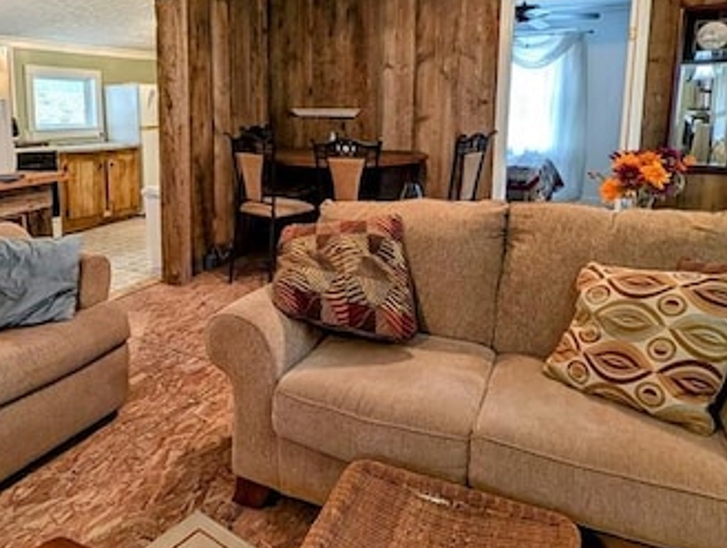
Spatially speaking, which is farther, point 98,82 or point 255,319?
point 98,82

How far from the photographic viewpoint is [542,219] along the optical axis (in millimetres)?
2210

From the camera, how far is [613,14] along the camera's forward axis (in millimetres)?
6934

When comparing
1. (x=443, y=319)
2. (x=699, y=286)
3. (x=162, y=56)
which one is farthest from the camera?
(x=162, y=56)

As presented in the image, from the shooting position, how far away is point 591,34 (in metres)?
7.36

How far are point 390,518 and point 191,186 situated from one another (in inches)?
127

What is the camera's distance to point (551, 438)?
1656mm

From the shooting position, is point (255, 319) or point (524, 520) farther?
point (255, 319)

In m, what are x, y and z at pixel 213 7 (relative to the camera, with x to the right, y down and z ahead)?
(-1.16, -2.05, 4.16)

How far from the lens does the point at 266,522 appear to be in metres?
1.98

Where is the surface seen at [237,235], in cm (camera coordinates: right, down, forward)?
(-109, -34, 486)

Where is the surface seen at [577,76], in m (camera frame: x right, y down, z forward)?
(2.50, -2.44, 7.45)

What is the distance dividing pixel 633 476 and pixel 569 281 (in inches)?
27.8

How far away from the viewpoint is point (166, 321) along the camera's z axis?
11.6ft

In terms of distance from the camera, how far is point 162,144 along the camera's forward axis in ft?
13.0

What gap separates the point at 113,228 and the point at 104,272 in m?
4.22

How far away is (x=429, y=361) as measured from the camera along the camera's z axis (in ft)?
6.69

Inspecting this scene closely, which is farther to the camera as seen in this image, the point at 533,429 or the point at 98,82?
the point at 98,82

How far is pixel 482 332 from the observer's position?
225 cm

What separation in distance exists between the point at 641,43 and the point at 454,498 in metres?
3.61

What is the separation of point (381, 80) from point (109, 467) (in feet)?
11.9

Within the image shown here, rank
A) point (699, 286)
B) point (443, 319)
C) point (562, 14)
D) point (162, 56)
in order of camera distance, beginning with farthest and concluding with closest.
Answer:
point (562, 14)
point (162, 56)
point (443, 319)
point (699, 286)

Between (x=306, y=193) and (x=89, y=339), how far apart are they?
2635mm
